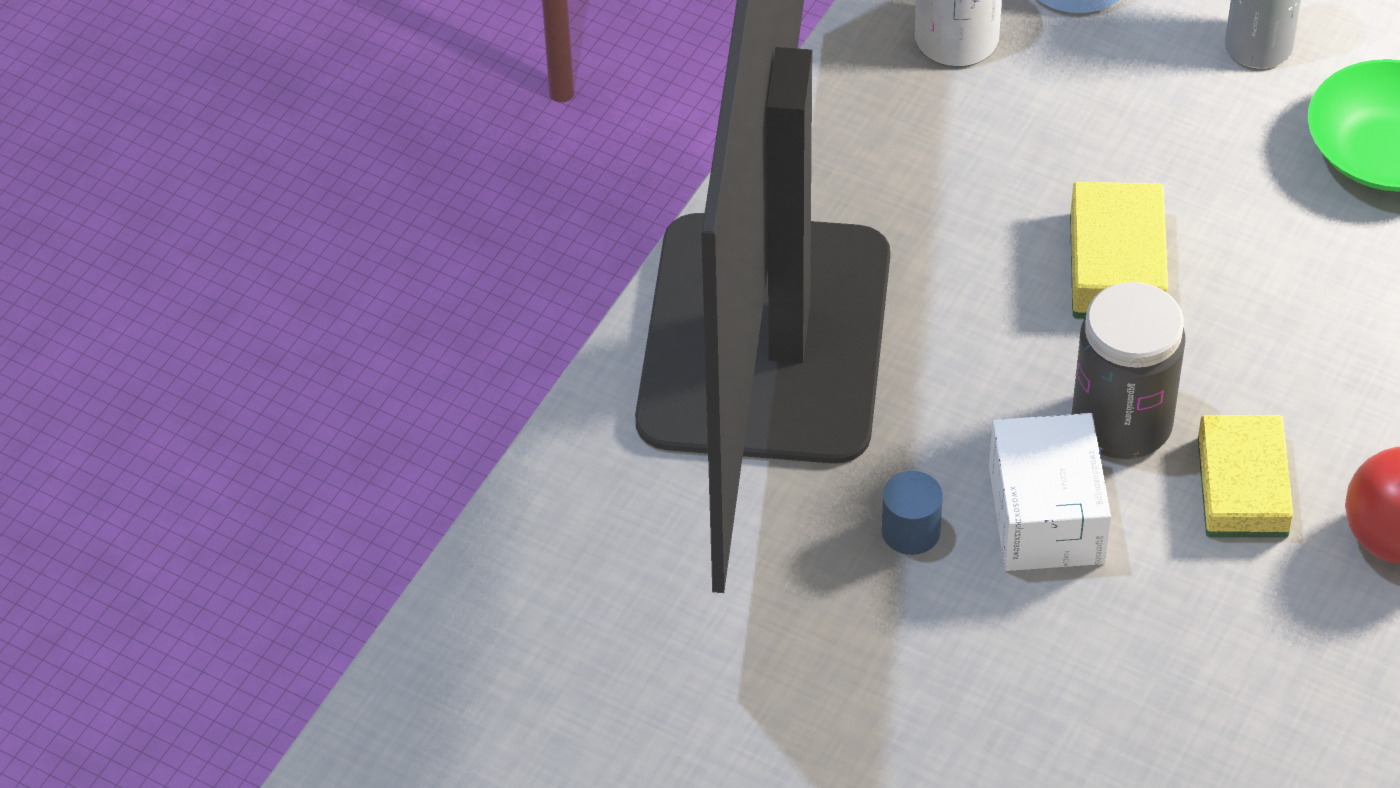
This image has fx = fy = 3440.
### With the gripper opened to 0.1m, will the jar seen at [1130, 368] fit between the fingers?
yes

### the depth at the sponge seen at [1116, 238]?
Maybe 2.53m.

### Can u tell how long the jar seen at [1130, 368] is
Approximately 0.13m.

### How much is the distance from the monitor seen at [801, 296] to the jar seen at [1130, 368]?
It comes to 0.24m.

